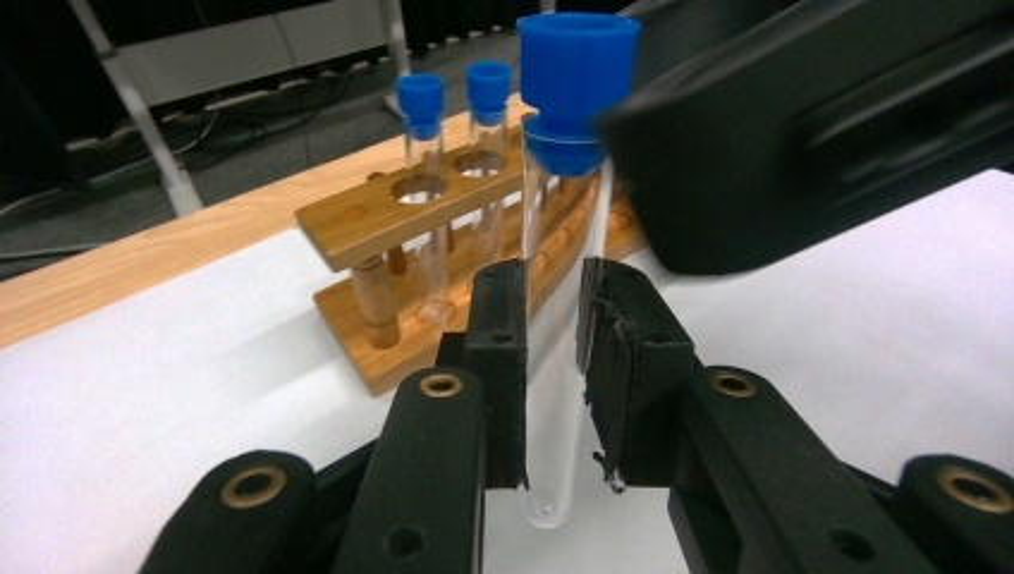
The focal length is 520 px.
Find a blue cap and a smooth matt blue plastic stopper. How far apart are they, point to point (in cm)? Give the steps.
Blue cap: at (419, 87), depth ≈ 18.1 cm
Smooth matt blue plastic stopper: at (486, 72), depth ≈ 18.9 cm
Offset across the image ≈ 2.4 cm
Depth offset = 18.9 − 18.1 = 0.8 cm
Distance = √(offset across the image² + depth offset²) = √(2.4² + 0.8²) = 2.5 cm
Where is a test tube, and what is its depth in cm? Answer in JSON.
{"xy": [419, 187], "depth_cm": 20.8}
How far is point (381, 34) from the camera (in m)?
1.64
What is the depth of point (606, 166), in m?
0.07
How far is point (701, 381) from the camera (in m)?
0.07
